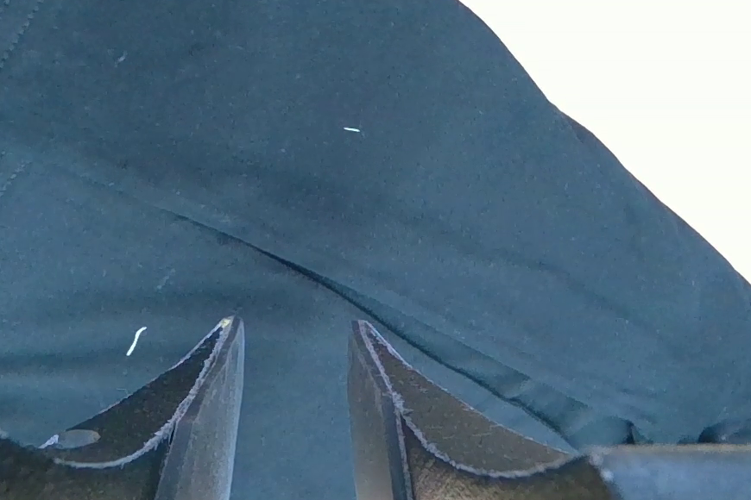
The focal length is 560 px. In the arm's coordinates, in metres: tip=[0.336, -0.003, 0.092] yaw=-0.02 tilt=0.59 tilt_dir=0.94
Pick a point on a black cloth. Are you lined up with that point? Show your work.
Black cloth: at (211, 134)
Where the gripper would land: (221, 233)
Offset right in the picture: about -0.003 m
Offset up in the picture: about 0.039 m
Picture right, in the arm's axes = (cos(yaw), sin(yaw)) = (cos(-0.02), sin(-0.02)) = (1.000, -0.020)
Picture up, in the arm's axes = (-sin(yaw), cos(yaw)) = (0.020, 1.000)
Move = offset right * picture right + offset up * picture up = -0.003 * (1.000, -0.020) + 0.039 * (0.020, 1.000) = (-0.002, 0.039) m
Goal = tip + move = (0.336, -0.003) + (-0.002, 0.039) = (0.334, 0.036) m
Length of the move = sqrt((-0.002)^2 + 0.039^2) = 0.039 m
Lined up (within 0.02 m)? 0.039 >= 0.02, so no
